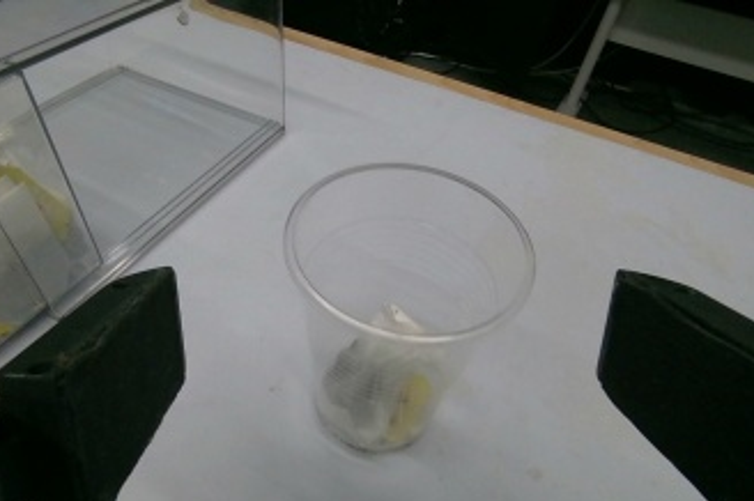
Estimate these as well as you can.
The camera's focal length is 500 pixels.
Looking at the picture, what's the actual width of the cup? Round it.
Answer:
0.06 m
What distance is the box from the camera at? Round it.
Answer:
0.19 m
